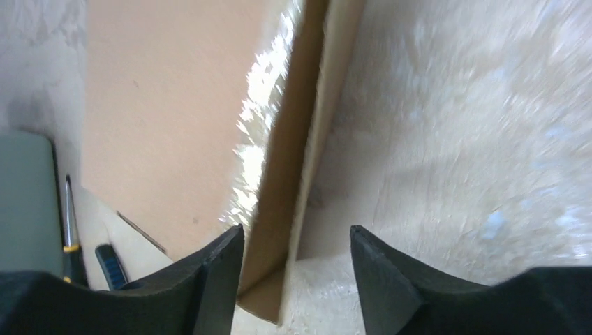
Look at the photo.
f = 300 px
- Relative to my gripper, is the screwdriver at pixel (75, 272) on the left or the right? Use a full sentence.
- The screwdriver at pixel (75, 272) lies to the gripper's left.
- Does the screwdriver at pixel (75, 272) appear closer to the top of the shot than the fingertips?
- No.
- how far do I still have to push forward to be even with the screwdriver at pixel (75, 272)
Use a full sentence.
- In the pointing direction, the distance still to close between the jaws and the screwdriver at pixel (75, 272) is 4 inches.
